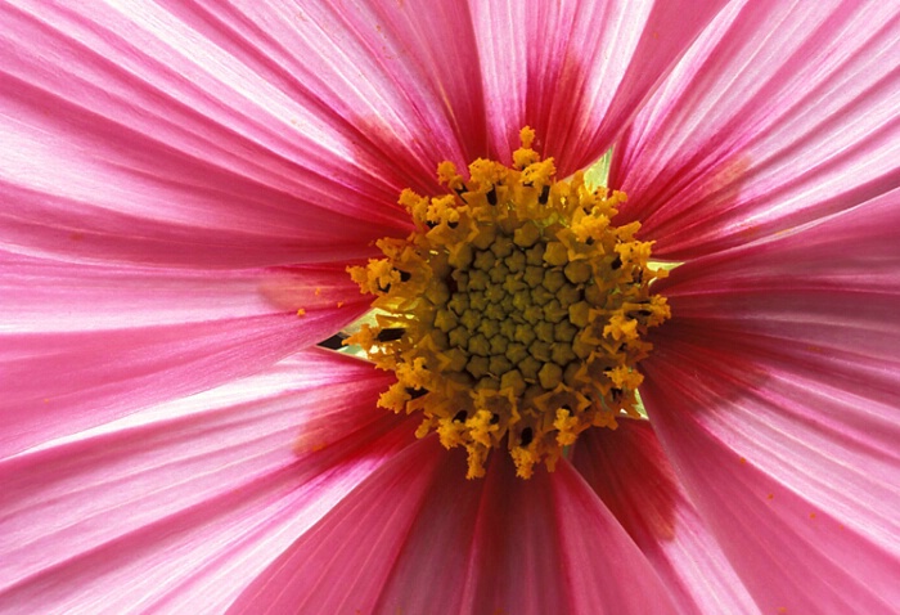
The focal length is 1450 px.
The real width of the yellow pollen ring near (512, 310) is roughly 1.3 centimeters.
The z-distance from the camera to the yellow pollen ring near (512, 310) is 6.3 centimeters.
